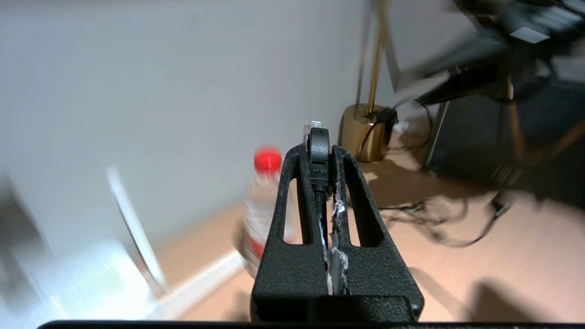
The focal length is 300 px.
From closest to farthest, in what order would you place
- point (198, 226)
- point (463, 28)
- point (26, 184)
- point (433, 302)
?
point (26, 184), point (433, 302), point (198, 226), point (463, 28)

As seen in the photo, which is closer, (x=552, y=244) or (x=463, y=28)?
(x=552, y=244)

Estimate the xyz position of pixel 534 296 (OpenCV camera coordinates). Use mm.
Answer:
(347, 183, 419)

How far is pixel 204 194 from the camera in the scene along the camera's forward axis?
20.78 inches

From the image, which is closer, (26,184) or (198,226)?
(26,184)

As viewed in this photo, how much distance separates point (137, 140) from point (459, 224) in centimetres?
55.8

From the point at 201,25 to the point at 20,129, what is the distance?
0.792ft

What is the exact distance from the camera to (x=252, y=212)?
364 mm

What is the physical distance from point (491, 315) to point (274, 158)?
1.207 feet

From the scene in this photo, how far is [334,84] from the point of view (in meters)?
0.674

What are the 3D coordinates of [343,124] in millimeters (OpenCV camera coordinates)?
(131, -110, 747)

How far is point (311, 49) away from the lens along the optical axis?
1.893ft

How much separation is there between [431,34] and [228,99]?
57.8cm

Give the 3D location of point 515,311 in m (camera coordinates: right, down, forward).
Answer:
(0.308, 0.197, 0.403)

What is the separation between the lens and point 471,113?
0.590 meters

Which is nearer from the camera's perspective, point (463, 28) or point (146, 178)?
point (146, 178)

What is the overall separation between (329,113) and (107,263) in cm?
52.8

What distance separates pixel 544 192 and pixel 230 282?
649 mm

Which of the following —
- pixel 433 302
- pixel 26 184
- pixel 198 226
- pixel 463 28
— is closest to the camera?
pixel 26 184

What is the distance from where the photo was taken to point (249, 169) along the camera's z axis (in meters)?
0.587

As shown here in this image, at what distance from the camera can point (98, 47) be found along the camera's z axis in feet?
1.081

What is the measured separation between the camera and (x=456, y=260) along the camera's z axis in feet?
1.573

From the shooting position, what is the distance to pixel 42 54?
0.299 meters
